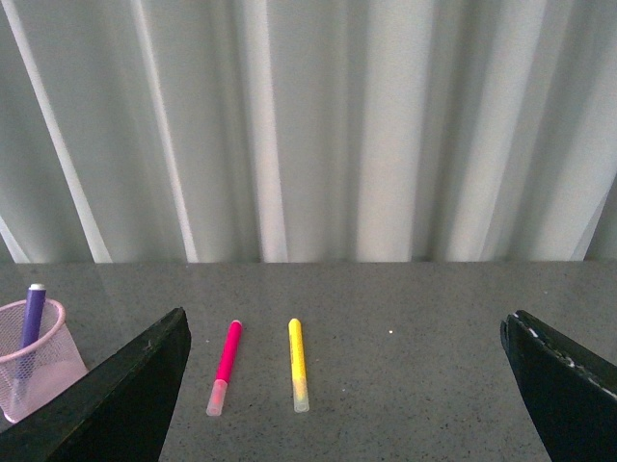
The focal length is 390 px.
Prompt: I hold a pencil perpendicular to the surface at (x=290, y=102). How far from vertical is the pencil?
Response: 86 degrees

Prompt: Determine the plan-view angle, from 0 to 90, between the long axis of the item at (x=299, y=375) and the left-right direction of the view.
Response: 85 degrees

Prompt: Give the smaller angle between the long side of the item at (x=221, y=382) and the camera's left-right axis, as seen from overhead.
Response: 89 degrees

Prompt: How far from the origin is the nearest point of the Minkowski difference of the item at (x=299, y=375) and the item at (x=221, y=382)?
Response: 6.1cm

